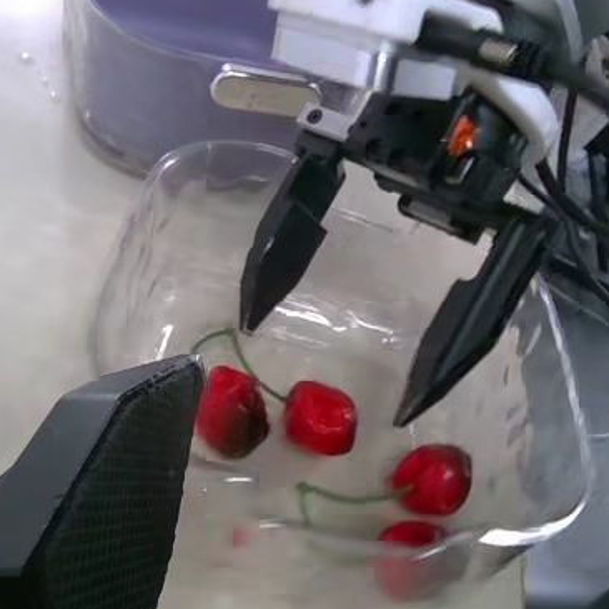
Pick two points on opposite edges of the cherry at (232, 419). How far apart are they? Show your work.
Actual size ≈ 3.0 cm
Endpoints: (219, 455), (249, 377)
Apparent size = √((249 − 219)² + (455 − 377)²) = 84 px
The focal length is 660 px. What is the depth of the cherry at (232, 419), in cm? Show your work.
Depth = focal length × actual size ÷ apparent size = 660 × 3.0 ÷ 84 = 23.6 cm
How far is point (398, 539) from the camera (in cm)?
22.5
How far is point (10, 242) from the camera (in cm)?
26.5
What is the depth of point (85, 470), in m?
0.064
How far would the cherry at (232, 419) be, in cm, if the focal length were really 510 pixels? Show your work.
Depth = focal length × actual size ÷ apparent size = 510 × 3.0 ÷ 84 = 18.2 cm
